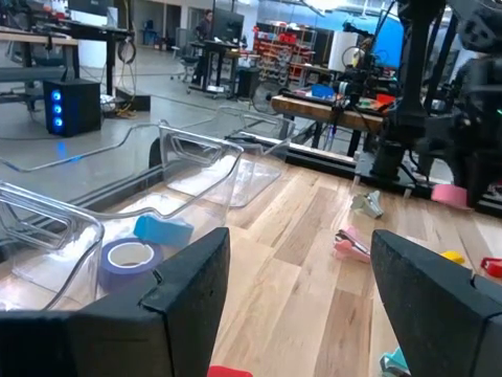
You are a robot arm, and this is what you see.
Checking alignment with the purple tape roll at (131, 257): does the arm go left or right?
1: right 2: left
2: left
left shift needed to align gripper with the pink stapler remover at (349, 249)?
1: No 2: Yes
1: No
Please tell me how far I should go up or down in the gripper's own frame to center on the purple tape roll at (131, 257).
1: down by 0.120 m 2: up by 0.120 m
1: down by 0.120 m
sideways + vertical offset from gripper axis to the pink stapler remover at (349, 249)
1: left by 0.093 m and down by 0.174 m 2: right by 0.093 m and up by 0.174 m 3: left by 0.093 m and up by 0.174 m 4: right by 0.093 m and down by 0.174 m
4: right by 0.093 m and down by 0.174 m
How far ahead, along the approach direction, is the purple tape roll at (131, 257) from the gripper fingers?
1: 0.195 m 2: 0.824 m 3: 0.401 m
1: 0.195 m
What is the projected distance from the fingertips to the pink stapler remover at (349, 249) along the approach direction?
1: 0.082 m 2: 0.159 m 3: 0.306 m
3: 0.306 m
